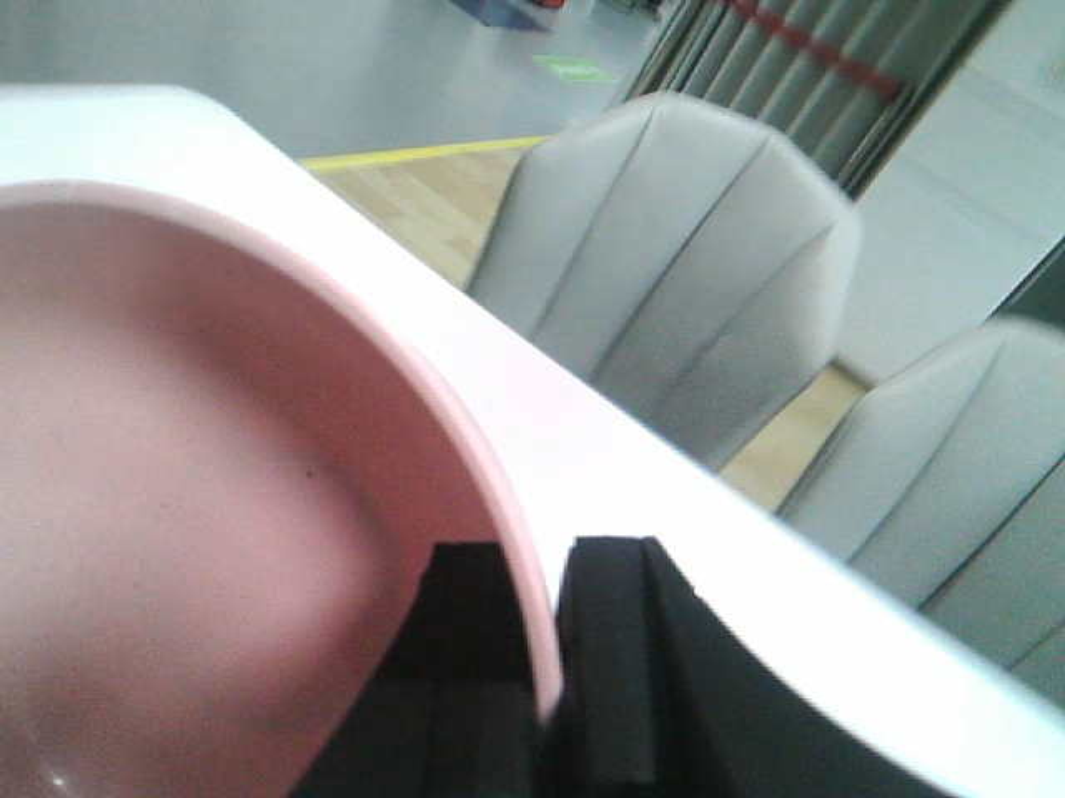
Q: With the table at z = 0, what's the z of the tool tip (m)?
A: 0.305
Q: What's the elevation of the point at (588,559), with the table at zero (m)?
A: 0.321
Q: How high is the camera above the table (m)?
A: 0.395
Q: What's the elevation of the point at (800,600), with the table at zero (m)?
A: 0.000
